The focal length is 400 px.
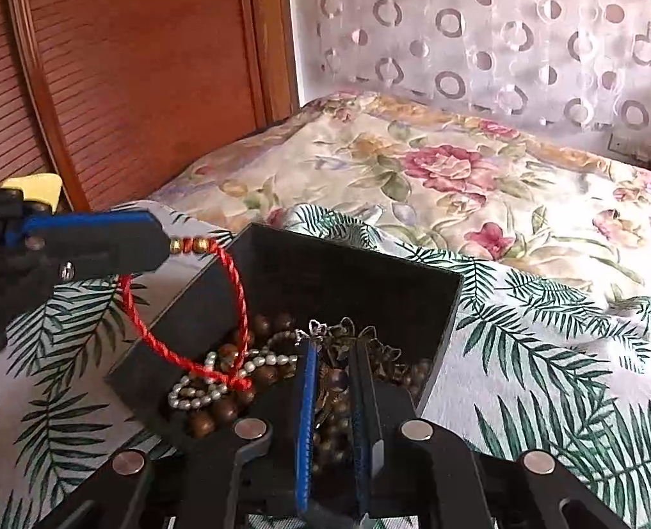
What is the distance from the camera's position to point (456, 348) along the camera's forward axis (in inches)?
8.60

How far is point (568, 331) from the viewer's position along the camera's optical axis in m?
0.503

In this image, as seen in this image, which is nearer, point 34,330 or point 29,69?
point 34,330

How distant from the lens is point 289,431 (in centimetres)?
8.1

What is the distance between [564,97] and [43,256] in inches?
77.66

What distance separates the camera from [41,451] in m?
0.176

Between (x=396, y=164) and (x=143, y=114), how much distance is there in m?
0.670

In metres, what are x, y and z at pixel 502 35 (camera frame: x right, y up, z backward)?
(0.807, 1.045, -1.453)

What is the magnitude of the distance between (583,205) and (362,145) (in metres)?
0.614

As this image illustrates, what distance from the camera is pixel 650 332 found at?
0.451m

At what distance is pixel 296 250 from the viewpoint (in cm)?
22.2

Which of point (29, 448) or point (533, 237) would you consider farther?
point (533, 237)

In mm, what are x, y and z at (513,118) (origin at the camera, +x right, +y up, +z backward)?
(914, 711, -1676)

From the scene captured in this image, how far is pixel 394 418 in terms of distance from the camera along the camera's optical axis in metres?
0.085

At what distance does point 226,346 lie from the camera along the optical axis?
0.691ft

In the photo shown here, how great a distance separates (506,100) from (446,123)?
0.761 meters

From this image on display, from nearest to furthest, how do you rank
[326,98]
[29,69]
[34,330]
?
[34,330] → [29,69] → [326,98]

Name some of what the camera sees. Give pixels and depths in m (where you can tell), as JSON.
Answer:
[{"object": "black open box", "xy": [353, 271], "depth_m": 0.210}, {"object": "red cord bracelet", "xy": [239, 290]}, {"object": "wooden headboard", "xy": [110, 15], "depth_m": 0.683}, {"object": "leaf-print cloth", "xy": [557, 368], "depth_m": 0.197}]
